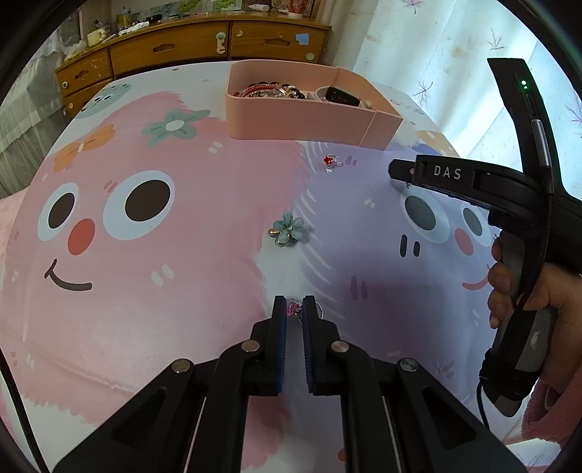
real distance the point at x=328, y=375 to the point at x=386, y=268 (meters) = 0.114
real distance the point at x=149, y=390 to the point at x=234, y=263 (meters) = 0.099
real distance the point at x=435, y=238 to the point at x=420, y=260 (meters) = 0.038
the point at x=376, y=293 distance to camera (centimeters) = 14.7
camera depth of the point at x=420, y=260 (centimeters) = 16.7
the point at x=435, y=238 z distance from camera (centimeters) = 18.1
